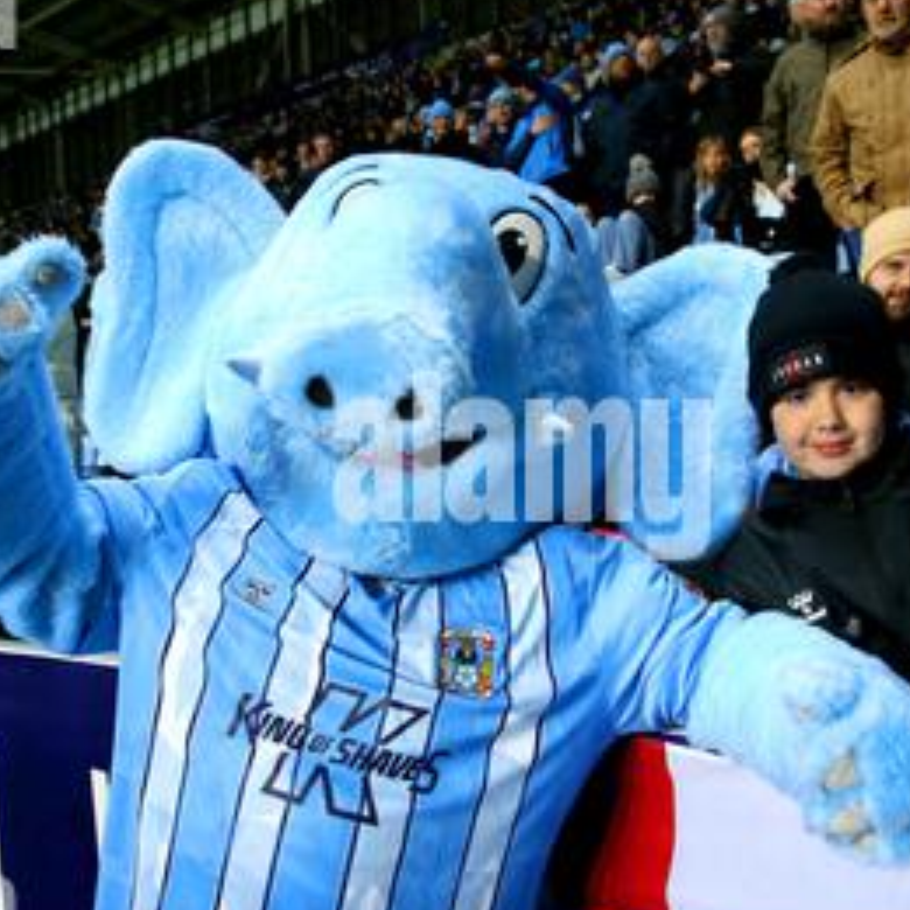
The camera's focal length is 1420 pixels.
**Question:** What does the knitted hat on spectator at (817, 337) measure across, in m? Tell me briefly.
**Answer:** Somewhere near 0.20 m.

**Question:** What's the depth to the striped sky blue and white jersey at (358, 743), in m? Tell me briefly.
**Answer:** 1.54 m.

**Question:** Give the depth of the knitted hat on spectator at (817, 337) relative to the camera. Answer in m. Tell me briefly.
**Answer:** It's 2.03 m away.

